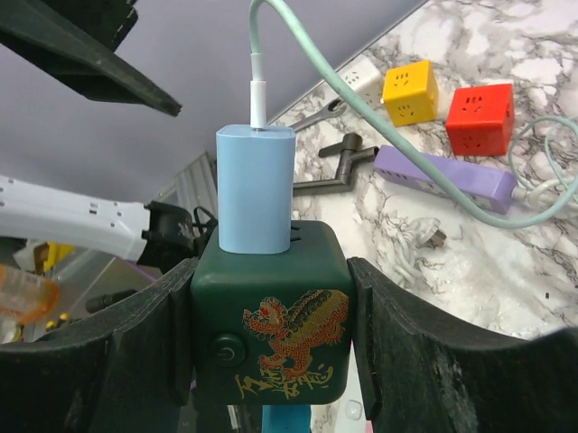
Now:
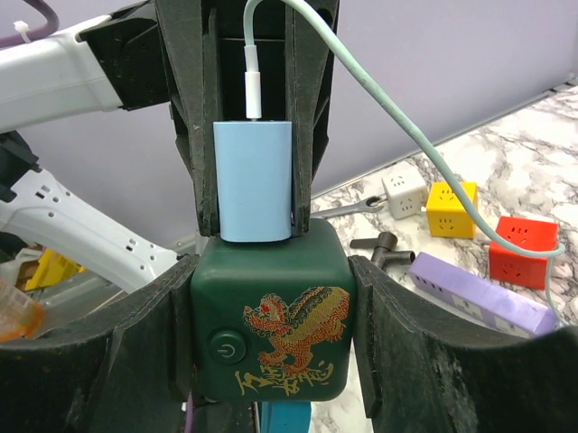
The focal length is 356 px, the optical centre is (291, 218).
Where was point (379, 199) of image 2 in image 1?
[340, 101]
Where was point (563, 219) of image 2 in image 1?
[522, 77]
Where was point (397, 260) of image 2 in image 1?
[363, 159]
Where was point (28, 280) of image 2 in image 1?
[44, 261]
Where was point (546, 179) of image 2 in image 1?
[505, 37]
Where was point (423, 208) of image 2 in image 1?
[381, 100]
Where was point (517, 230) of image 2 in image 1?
[471, 100]
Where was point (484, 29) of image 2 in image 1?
out of view
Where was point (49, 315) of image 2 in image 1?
[63, 288]
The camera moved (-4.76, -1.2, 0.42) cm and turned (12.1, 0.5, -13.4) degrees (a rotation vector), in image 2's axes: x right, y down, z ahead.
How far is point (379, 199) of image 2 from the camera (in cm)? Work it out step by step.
In image 1: (340, 101)
Lens distortion: small
Corrected for the turn = (340, 101) rotated by (-12.1, -0.5, 13.4) degrees = (351, 193)
Parallax in x = 351 − 379 = -28 px
Pixels from centre = 351 − 291 = 60 px
Depth = (focal length × move right − pixels from centre × move ahead) / parallax = (356 × (-4.76) − 60 × 0.42) / (-28) = (-1694.56 − 25.2) / (-28) = -1719.76 / (-28) = 61.4 cm
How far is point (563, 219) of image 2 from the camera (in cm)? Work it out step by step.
In image 1: (522, 77)
Lens distortion: small
Corrected for the turn = (522, 77) rotated by (-12.1, -0.5, 13.4) degrees = (525, 211)
Parallax in x = 525 − 563 = -38 px
Pixels from centre = 525 − 291 = 234 px
Depth = (focal length × move right − pixels from centre × move ahead) / parallax = (356 × (-4.76) − 234 × 0.42) / (-38) = (-1694.56 − 98.28) / (-38) = -1792.84 / (-38) = 47.2 cm
